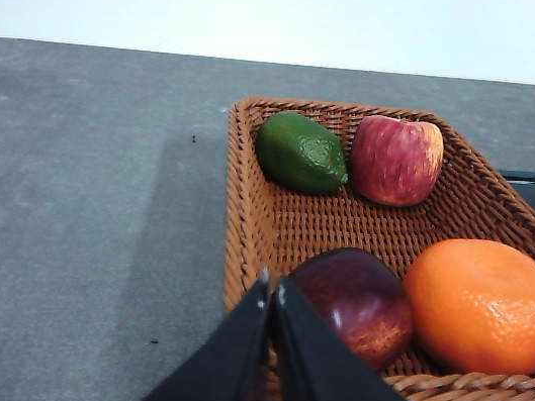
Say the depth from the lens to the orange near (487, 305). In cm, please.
Relative to the camera, the orange near (487, 305) sits at a depth of 21.2 cm.
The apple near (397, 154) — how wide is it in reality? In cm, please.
The true width of the apple near (397, 154) is 6.7 cm.
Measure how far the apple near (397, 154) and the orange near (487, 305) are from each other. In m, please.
The orange near (487, 305) lies at a distance from the apple near (397, 154) of about 0.147 m.
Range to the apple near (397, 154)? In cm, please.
Looking through the camera, the apple near (397, 154) is about 33.7 cm away.
